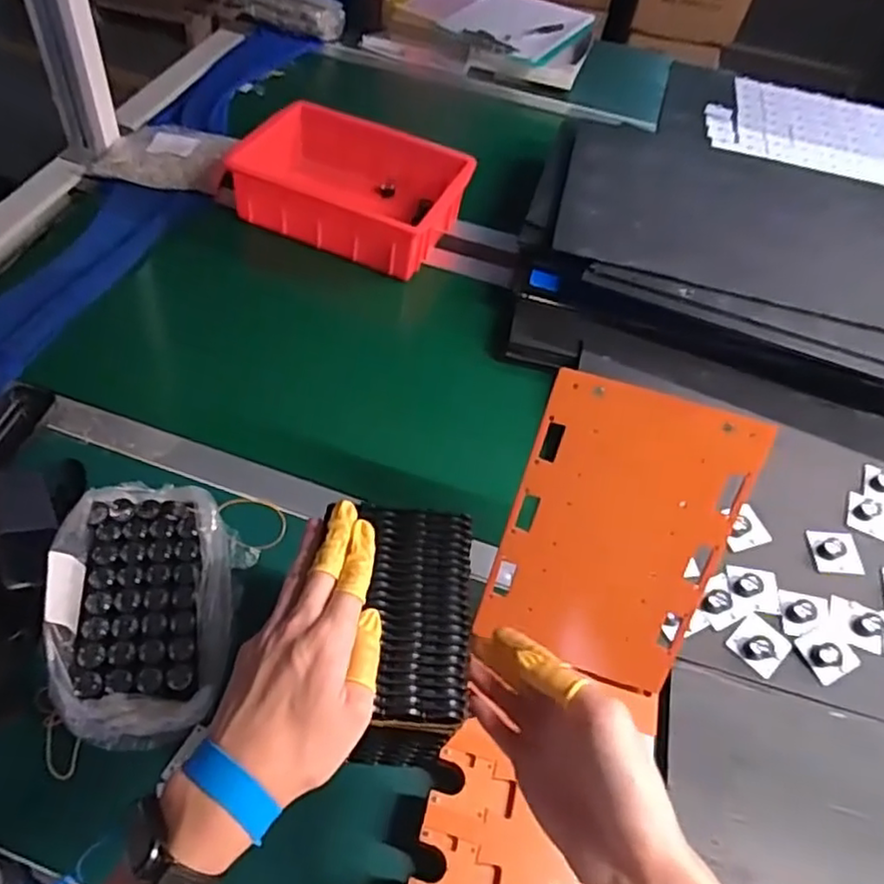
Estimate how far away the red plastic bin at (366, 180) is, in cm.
94.8
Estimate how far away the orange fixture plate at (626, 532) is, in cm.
52.7
